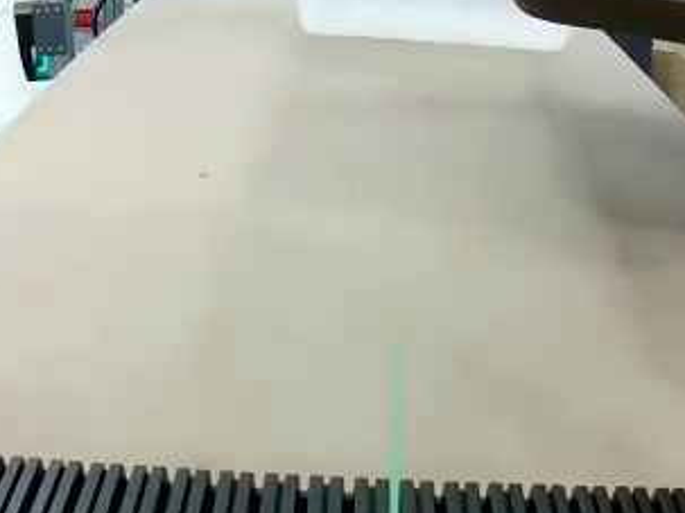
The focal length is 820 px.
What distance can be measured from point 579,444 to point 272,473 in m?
0.13

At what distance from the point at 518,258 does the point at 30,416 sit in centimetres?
27.9

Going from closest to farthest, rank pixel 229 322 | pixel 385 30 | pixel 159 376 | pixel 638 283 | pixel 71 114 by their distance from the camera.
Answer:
1. pixel 159 376
2. pixel 229 322
3. pixel 638 283
4. pixel 71 114
5. pixel 385 30

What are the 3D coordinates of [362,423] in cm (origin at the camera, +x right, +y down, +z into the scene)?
(0.8, 7.0, 33.4)

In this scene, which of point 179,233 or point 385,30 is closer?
point 179,233

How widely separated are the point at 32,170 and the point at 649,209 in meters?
0.43

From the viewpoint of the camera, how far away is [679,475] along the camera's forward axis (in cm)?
30.9

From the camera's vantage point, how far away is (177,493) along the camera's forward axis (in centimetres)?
26.7

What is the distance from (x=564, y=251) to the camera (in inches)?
18.43

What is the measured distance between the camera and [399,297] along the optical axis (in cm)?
41.8

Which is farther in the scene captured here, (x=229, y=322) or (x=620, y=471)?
(x=229, y=322)

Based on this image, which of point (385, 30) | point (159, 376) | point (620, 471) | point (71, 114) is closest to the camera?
point (620, 471)

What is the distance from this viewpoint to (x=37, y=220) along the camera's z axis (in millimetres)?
487

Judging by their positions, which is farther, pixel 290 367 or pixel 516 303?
pixel 516 303

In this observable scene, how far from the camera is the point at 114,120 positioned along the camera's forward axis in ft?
2.09

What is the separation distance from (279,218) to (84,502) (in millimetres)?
259

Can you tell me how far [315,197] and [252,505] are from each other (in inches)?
10.89

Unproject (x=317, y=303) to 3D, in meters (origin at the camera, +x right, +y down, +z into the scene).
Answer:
(-0.013, 0.024, 0.410)

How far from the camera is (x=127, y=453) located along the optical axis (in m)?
0.31

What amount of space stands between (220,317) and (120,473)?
135 millimetres

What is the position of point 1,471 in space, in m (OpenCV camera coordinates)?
(-0.127, 0.076, 0.273)

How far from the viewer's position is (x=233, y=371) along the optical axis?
0.36 meters

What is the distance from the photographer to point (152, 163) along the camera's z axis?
0.56m
